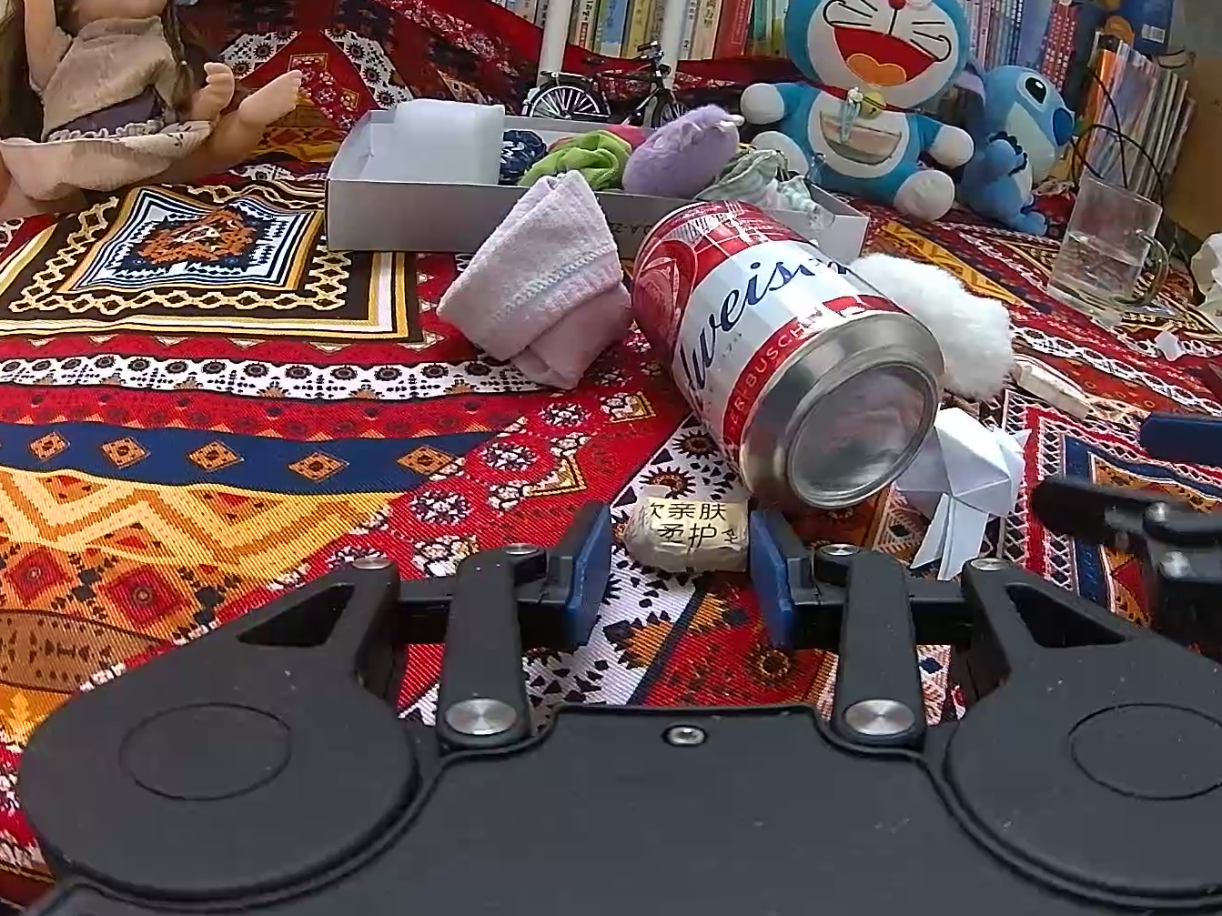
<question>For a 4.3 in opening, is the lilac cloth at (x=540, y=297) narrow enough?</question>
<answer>yep</answer>
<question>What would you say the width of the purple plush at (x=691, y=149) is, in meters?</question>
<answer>I'd put it at 0.038 m.</answer>
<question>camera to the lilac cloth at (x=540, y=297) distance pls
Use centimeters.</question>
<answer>Roughly 22.3 cm from the viewpoint.</answer>
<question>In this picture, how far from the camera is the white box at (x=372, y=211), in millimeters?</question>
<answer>About 284 mm.</answer>
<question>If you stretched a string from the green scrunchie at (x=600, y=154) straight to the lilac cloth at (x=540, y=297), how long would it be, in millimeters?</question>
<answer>Best guess: 153 mm.</answer>
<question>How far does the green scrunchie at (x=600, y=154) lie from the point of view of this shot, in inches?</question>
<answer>The depth is 13.7 in.</answer>
